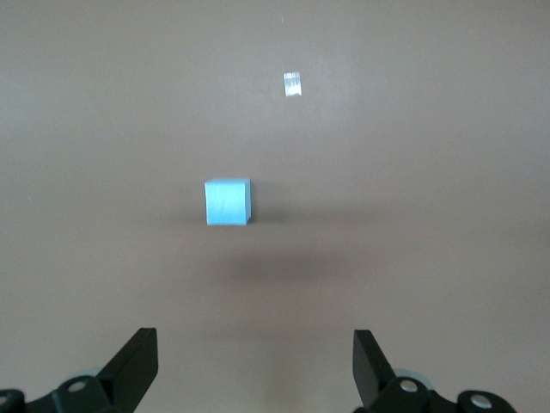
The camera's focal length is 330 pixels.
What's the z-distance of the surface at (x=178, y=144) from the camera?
52.4 cm.
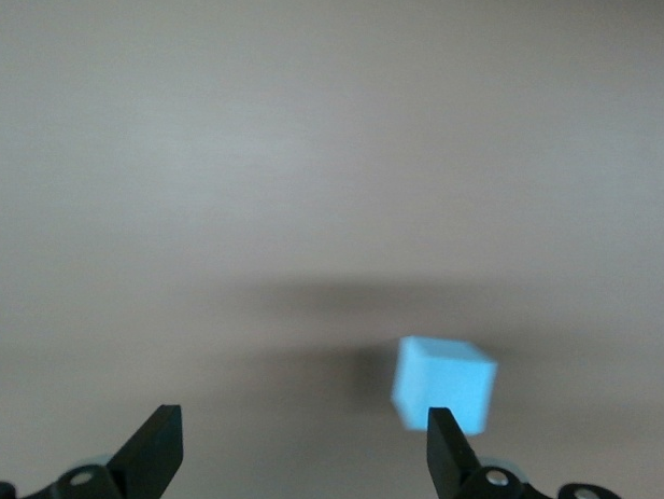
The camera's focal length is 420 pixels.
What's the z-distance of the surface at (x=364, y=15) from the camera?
34.1 cm.
